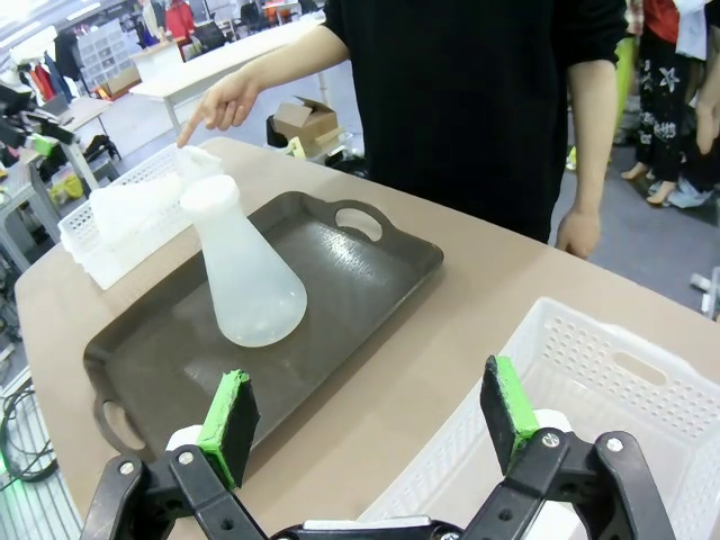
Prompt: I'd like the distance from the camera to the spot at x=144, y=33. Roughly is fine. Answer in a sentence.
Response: The spot at x=144, y=33 is at a depth of 4.63 m.

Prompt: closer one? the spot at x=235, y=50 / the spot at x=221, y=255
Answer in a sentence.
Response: Between the spot at x=235, y=50 and the spot at x=221, y=255, the lens is nearest to the spot at x=221, y=255.

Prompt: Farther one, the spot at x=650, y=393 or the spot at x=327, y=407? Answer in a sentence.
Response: Of the spot at x=650, y=393 and the spot at x=327, y=407, the one sitting further away is the spot at x=327, y=407.

